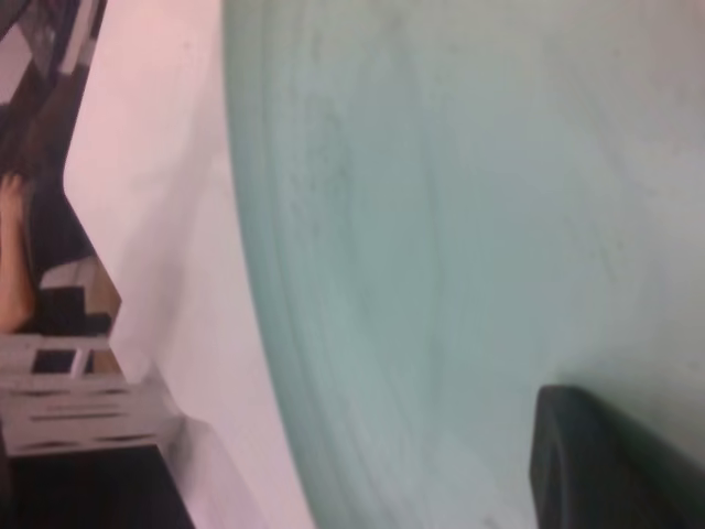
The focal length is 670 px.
The 3D distance between the spot at pixel (17, 250) and the spot at pixel (150, 381) comes to 0.69 m.
Depth comparison of the spot at pixel (17, 250) and the spot at pixel (156, 508): the farther is the spot at pixel (17, 250).
Weighing the spot at pixel (143, 379) against the spot at pixel (140, 479) for camera distance, the nearer is the spot at pixel (140, 479).
In the comparison between the spot at pixel (22, 254) and the spot at pixel (84, 304), the closer to the camera is the spot at pixel (22, 254).
Going straight from the spot at pixel (156, 508) to the spot at pixel (22, 254) covers 0.96 m.
The Euclidean distance from the spot at pixel (140, 479) to the spot at pixel (143, 379) measures 0.25 m.
